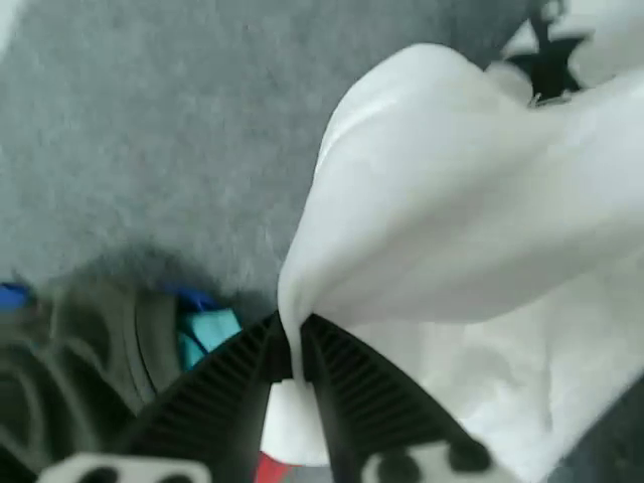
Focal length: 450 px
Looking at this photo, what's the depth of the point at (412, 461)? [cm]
approximately 7 cm
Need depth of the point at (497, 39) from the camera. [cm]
approximately 21 cm
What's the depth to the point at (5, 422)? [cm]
approximately 20 cm
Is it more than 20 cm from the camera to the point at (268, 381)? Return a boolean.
false
